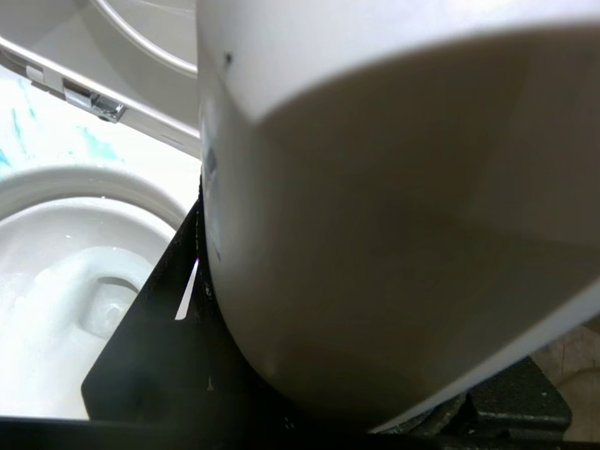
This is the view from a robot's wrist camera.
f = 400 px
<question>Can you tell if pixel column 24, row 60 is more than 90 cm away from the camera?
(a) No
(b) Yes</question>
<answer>a</answer>
